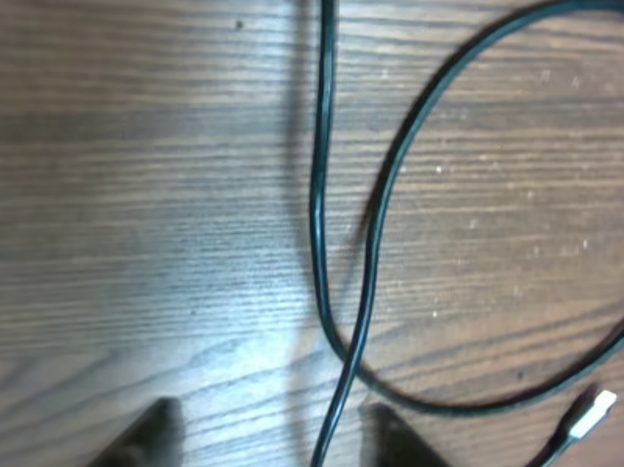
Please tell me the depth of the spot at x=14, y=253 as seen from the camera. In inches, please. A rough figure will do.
7

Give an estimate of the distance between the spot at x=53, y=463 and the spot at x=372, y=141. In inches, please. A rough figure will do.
7

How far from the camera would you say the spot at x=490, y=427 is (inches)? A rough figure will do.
10

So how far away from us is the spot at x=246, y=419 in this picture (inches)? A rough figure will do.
9

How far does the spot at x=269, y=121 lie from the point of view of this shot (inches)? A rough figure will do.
7

